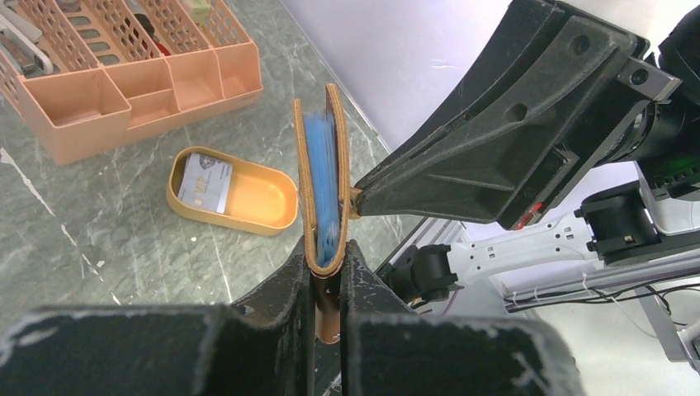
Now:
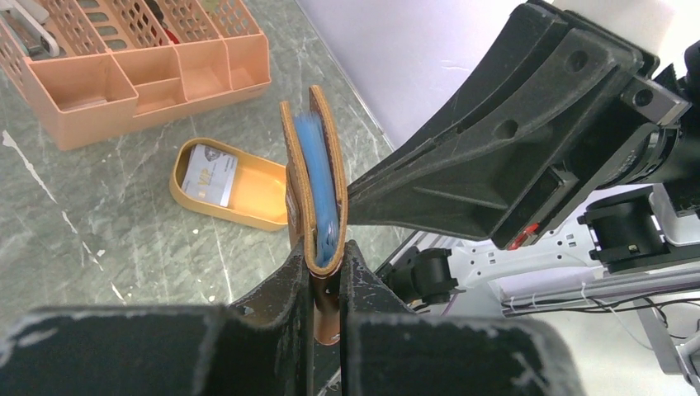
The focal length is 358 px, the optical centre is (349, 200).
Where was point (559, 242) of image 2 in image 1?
[557, 235]
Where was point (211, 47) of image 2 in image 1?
[202, 57]
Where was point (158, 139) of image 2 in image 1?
[153, 149]
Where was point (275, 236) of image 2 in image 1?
[273, 240]
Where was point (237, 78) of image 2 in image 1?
[229, 87]
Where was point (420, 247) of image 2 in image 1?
[419, 245]
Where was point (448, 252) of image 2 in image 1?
[447, 247]
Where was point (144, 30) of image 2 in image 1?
[136, 44]
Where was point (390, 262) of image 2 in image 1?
[390, 262]
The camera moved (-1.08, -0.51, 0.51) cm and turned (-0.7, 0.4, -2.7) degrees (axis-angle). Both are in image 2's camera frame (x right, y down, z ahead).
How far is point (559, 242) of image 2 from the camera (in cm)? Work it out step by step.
In image 1: (557, 235)
Lens distortion: small
Corrected for the turn = (557, 235) rotated by (0.7, -0.4, 2.7) degrees = (552, 240)
Disparity in x = 552 - 559 = -7 px, too small to triangulate
Estimated depth ≈ 47.6 cm
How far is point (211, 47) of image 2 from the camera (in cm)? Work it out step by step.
In image 1: (202, 57)
Lens distortion: small
Corrected for the turn = (202, 57) rotated by (0.7, -0.4, 2.7) degrees = (205, 45)
Disparity in x = 205 - 211 = -6 px, too small to triangulate
Estimated depth ≈ 53.0 cm
